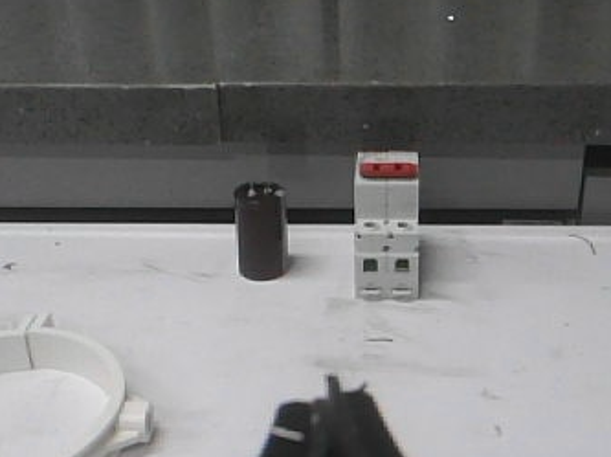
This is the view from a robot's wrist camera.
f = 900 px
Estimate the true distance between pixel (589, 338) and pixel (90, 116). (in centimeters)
Just about 32.4 centimeters.
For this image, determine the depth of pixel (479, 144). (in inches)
About 22.3 inches from the camera.
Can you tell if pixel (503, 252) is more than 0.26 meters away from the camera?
Yes
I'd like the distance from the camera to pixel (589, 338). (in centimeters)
Depth: 46.6 centimeters.
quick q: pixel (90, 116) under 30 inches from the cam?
Yes
